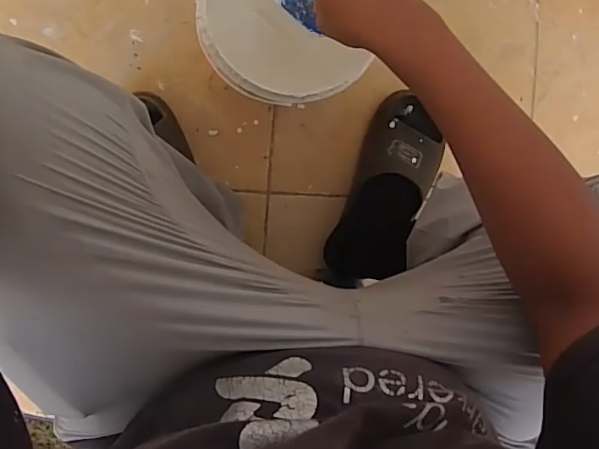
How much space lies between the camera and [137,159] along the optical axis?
0.322 m

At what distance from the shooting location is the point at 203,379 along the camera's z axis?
332 millimetres

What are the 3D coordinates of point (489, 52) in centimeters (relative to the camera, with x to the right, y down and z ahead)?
(28.3, -24.3, 70.1)

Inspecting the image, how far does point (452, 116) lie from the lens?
1.074ft

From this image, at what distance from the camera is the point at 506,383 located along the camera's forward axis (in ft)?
1.338

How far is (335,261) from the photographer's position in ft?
2.284

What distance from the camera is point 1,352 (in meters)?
0.291

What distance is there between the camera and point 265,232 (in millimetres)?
707

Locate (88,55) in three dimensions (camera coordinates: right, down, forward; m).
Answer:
(-0.272, -0.212, 0.607)

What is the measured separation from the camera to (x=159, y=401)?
339 mm

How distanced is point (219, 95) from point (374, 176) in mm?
226

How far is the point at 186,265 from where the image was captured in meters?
0.324

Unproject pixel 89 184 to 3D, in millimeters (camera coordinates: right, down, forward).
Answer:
(-122, -21, 286)
